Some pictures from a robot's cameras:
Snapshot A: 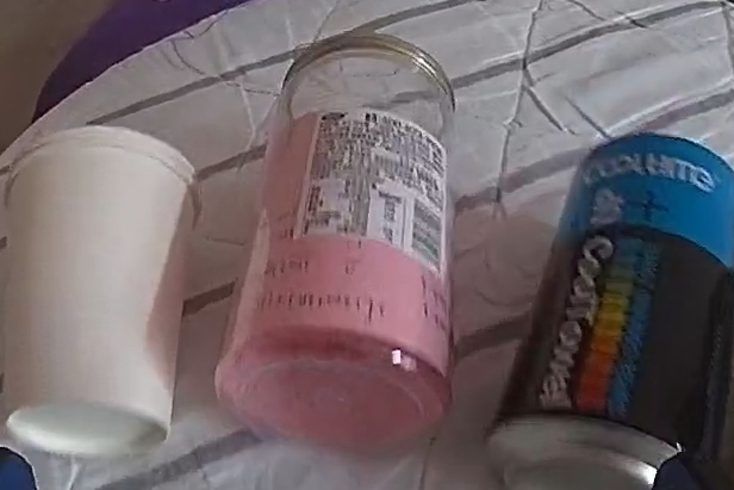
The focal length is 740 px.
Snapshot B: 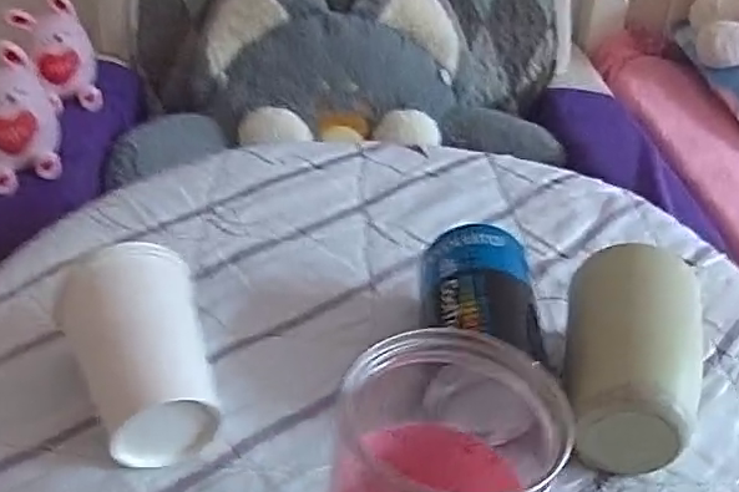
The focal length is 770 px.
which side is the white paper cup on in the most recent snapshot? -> Left.
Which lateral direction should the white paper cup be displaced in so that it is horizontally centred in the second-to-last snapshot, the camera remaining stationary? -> Right.
